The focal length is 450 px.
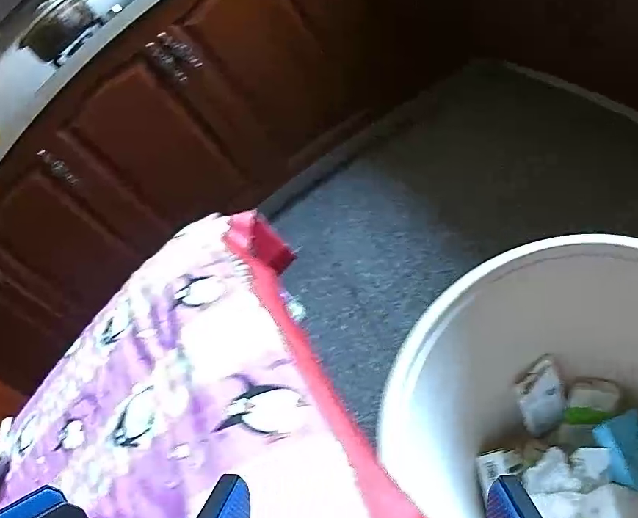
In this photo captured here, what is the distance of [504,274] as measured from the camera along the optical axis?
317mm

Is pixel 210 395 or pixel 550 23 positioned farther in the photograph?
pixel 550 23

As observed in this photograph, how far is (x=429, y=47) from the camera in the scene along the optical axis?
1.291 m

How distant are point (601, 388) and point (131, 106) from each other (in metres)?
1.202

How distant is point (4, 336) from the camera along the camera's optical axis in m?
1.257

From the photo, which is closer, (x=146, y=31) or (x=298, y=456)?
(x=298, y=456)

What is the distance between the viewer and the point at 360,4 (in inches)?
45.48

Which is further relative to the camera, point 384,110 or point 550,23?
point 384,110

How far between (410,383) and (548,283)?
135mm

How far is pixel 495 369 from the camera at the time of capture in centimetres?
37.3

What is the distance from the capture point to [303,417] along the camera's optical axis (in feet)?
0.736

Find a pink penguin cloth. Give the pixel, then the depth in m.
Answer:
(241, 436), 0.223 m

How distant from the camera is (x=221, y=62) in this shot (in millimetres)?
1136

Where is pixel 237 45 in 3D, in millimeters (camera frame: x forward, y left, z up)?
(1122, 224, 586)

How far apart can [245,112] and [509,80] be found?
0.807 m

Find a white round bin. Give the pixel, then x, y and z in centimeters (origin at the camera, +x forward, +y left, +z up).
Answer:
(586, 260), at (29.3, -19.3, 0.8)

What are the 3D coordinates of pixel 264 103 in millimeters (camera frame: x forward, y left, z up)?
(1238, 157, 449)

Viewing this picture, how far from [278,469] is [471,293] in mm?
197

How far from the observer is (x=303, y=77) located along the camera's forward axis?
1.235m
